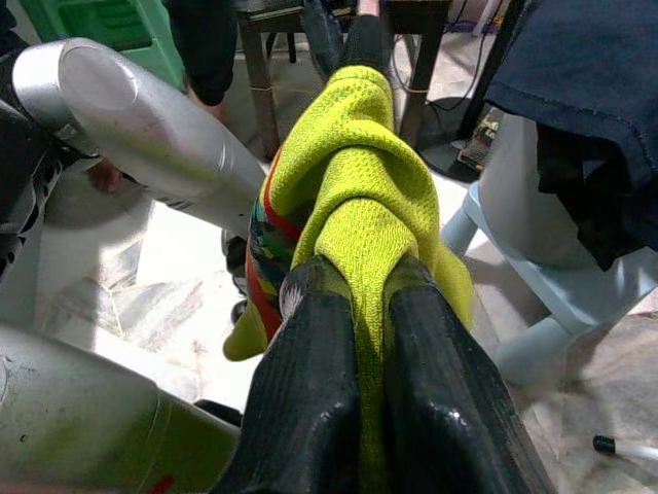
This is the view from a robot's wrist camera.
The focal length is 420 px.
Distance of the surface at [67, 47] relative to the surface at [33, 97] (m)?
It comes to 0.039 metres.
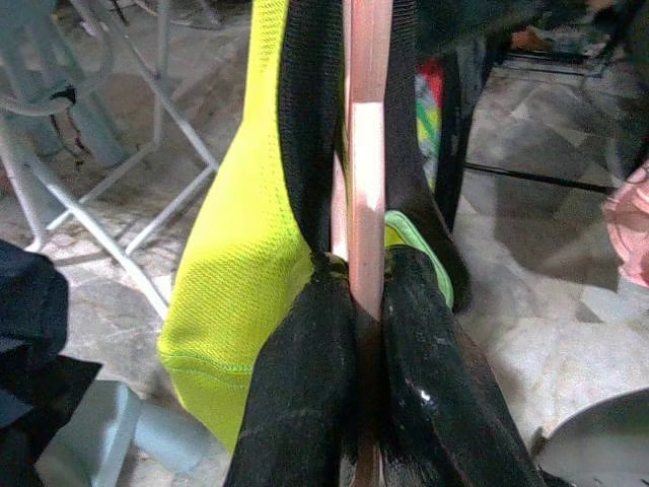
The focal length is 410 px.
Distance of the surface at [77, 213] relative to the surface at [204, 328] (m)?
It comes to 0.834 metres.
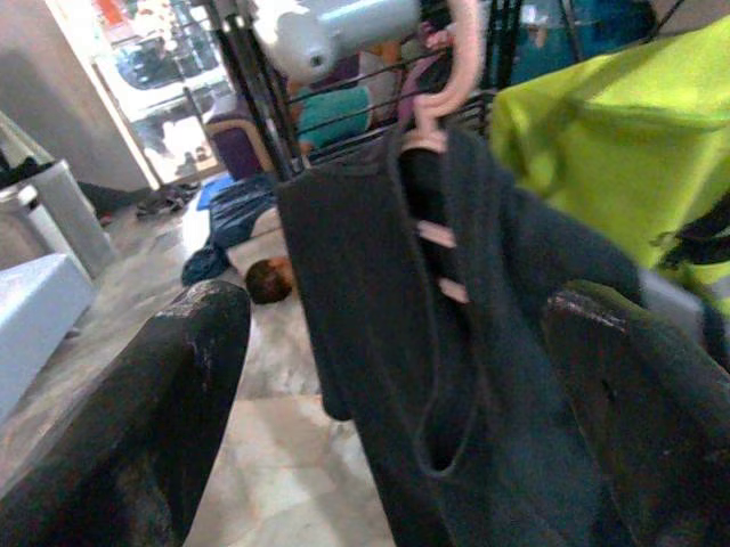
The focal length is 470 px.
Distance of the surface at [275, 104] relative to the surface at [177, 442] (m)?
It comes to 0.861 metres.
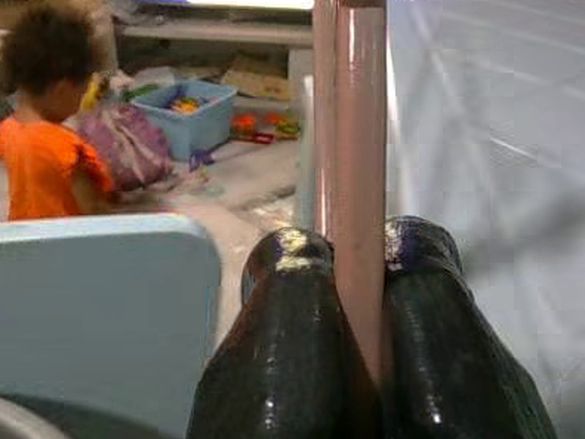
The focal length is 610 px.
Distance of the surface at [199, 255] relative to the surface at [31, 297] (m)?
It comes to 0.108 metres.
